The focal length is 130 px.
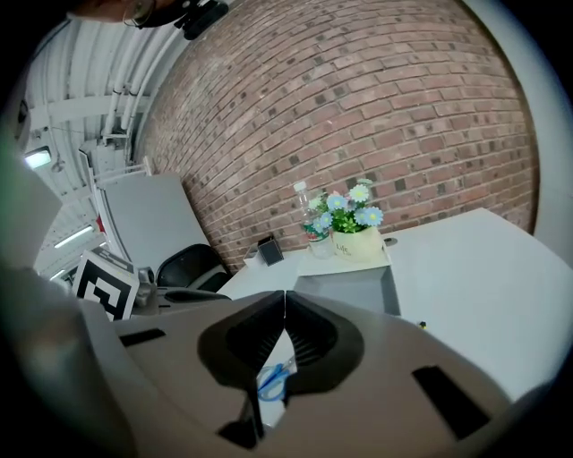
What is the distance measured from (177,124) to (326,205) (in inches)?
47.92

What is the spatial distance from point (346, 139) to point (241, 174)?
1.696 ft

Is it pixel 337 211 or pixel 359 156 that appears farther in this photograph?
pixel 359 156

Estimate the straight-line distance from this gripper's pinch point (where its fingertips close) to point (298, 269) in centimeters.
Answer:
28.5

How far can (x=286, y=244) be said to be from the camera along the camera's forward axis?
719 millimetres

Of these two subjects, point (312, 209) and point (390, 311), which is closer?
point (390, 311)

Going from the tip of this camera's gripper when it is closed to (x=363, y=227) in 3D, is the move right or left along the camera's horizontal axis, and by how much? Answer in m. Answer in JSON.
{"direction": "right", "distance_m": 0.179}

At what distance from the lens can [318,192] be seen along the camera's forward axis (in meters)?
0.55

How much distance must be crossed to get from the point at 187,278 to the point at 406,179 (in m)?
1.16

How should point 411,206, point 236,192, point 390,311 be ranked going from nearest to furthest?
1. point 390,311
2. point 411,206
3. point 236,192

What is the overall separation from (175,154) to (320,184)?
44.24 inches

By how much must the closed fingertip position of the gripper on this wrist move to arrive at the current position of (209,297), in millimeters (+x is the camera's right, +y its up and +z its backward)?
(-106, -51, -60)

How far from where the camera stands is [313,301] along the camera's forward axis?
8.6 centimetres

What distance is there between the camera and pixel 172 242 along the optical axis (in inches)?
25.97

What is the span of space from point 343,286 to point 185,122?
50.15 inches

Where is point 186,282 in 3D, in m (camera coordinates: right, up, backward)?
(-0.583, -0.326, -0.639)

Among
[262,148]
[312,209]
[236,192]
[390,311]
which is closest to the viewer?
[390,311]

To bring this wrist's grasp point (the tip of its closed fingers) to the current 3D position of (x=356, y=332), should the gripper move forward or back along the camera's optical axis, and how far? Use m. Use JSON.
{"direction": "back", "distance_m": 0.057}

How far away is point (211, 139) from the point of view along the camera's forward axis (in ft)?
2.10

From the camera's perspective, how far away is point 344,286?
1.084 ft

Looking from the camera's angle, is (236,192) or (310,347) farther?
(236,192)

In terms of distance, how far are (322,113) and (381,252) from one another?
52.2 cm

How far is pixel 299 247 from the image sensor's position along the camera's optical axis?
2.273 ft

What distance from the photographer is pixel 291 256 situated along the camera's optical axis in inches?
25.89

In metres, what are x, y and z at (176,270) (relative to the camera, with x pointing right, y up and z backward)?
(-0.621, -0.251, -0.610)

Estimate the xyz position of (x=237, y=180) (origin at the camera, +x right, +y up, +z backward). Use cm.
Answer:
(-27.0, 24.5, -68.2)

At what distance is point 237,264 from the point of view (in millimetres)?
969
